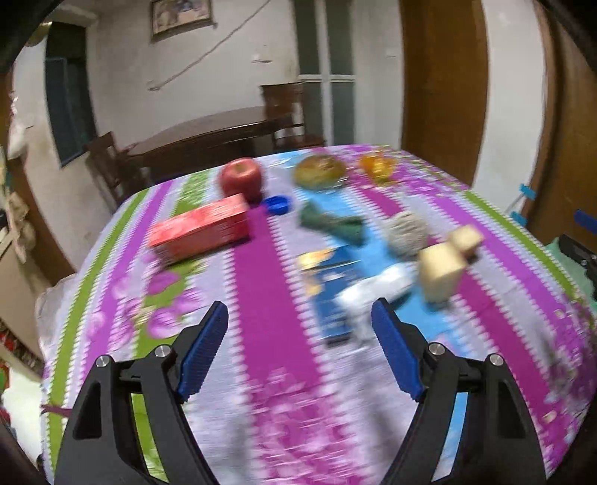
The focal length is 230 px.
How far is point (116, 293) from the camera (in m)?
0.231
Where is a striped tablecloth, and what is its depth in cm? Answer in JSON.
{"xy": [269, 261], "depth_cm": 26.2}
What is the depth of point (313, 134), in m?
2.380
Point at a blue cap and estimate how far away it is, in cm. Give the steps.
Position in the image: (277, 205)
Endpoints: (266, 208), (290, 203)
Size in the image = √((290 - 266)² + (208 - 203)²) = 25 px
Real size ≈ 3.9 cm
Distance from the camera = focal length × real size / size in the image = 230 × 3.9 / 25 = 35.9 cm
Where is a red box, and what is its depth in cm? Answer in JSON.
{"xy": [202, 231], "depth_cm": 26.3}
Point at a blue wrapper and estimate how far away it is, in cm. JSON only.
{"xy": [332, 284], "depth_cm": 21.3}
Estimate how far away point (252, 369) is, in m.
0.165
